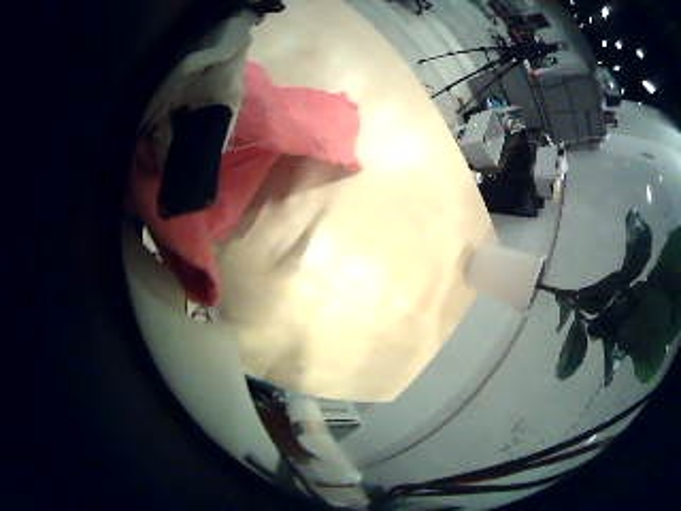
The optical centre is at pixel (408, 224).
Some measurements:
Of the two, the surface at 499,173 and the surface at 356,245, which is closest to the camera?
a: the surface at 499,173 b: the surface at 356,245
b
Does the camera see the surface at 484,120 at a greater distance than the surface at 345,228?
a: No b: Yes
b
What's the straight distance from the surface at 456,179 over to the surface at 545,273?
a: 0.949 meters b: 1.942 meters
a
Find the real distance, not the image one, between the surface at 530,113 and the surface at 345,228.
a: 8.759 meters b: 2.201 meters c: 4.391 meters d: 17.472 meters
b
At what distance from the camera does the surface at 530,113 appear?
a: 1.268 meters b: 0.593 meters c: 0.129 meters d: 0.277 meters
a
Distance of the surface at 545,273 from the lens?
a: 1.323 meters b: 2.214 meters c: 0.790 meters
c
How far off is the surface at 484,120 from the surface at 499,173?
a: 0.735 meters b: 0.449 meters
b
